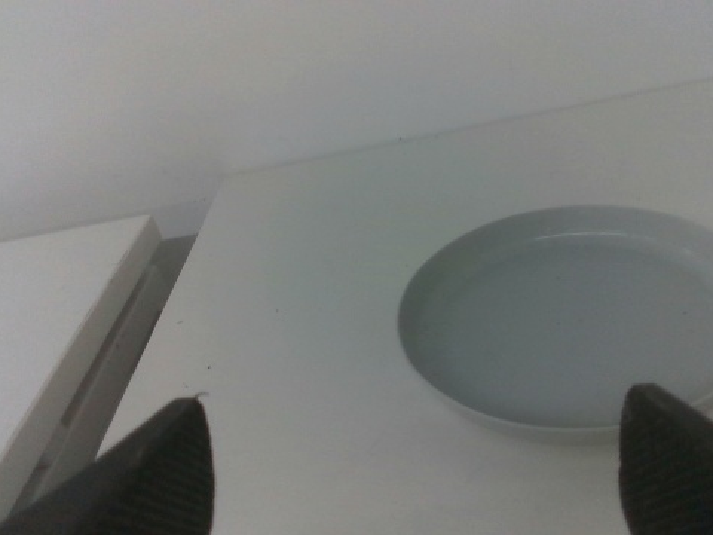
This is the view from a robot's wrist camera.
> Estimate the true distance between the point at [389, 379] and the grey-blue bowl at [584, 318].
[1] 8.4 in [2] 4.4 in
[2]
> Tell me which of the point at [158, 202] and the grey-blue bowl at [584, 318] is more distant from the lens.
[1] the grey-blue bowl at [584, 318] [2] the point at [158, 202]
[2]
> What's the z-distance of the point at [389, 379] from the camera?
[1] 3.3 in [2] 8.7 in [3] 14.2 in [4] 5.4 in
[3]
